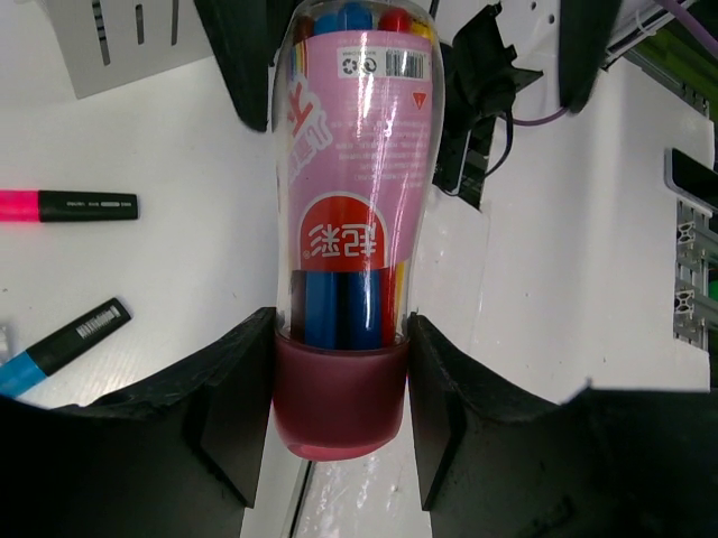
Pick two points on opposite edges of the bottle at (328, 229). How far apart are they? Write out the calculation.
Real span ≈ 4.0 cm
Endpoints: (279, 229), (417, 231)
Span in pixels = √((417 - 279)² + (231 - 229)²) = 138 px
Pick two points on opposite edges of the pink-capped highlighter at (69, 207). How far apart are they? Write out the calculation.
Real span ≈ 2.5 cm
Endpoints: (69, 192), (69, 221)
Span in pixels = 221 - 192 = 29 px
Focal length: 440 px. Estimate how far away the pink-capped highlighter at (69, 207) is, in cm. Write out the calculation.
Depth = focal length · real span / span in pixels = 440 · 2.5 / 29 = 37.9 cm
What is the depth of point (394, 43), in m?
0.109
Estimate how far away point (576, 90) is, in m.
0.114
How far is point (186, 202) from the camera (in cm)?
41.7
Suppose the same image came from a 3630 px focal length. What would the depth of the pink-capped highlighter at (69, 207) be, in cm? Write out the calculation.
Depth = focal length · real span / span in pixels = 3630 · 2.5 / 29 = 312.9 cm
